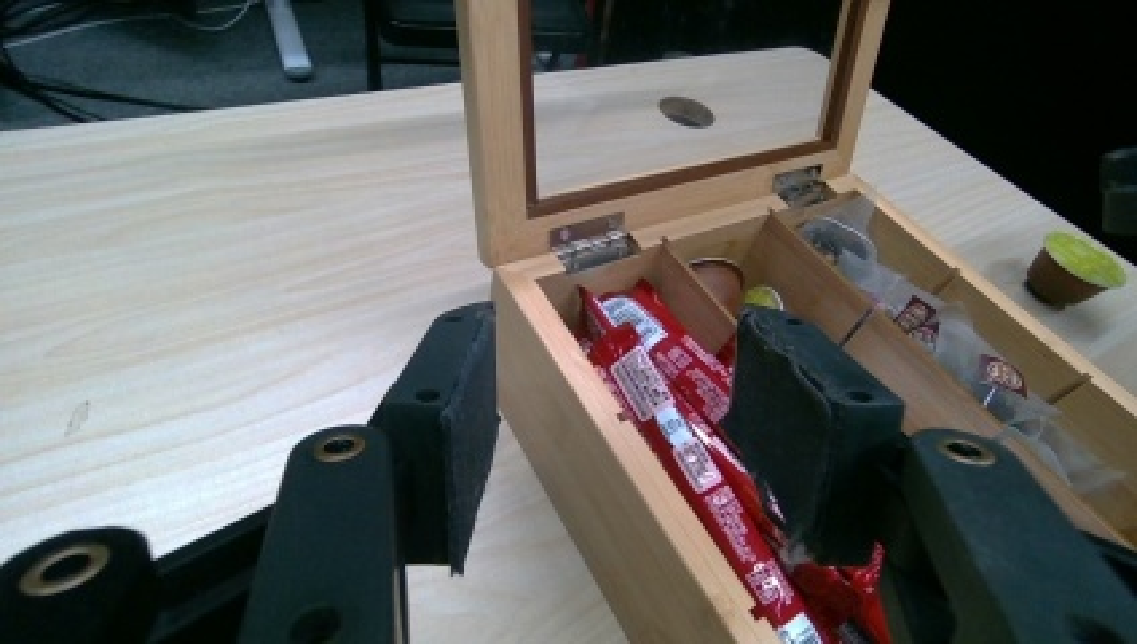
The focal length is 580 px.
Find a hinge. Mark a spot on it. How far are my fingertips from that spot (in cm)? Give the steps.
Where the fingertips would meet: pixel (617, 360), depth ≈ 11.4 cm
Hinge: pixel (591, 242), depth ≈ 25.2 cm
Ahead = object depth - fingertip depth = 25.2 - 11.4 = 13.8 cm
Right of the fingertips ≈ 0.0 cm
Down from the fingertips ≈ -4.2 cm
Distance = √(ahead² + right² + down²) = √(13.8² + 0.0² + (-4.2)²) = 14.4 cm
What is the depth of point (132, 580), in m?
0.05
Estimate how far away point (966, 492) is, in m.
0.06
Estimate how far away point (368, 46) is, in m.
1.05
